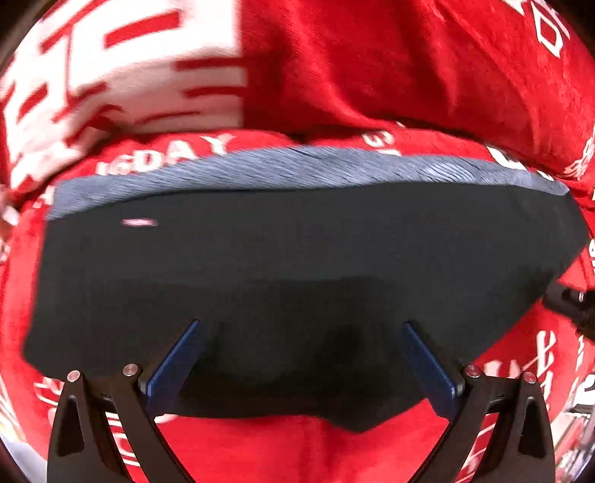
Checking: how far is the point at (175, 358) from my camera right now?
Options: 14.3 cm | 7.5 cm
7.5 cm
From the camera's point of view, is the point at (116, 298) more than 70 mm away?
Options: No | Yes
Yes
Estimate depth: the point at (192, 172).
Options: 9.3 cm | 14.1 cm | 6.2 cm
14.1 cm
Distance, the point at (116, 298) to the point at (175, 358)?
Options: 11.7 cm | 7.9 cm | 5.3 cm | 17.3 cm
7.9 cm
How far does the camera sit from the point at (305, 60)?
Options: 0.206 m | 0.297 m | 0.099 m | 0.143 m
0.143 m
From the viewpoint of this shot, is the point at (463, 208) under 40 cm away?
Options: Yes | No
Yes
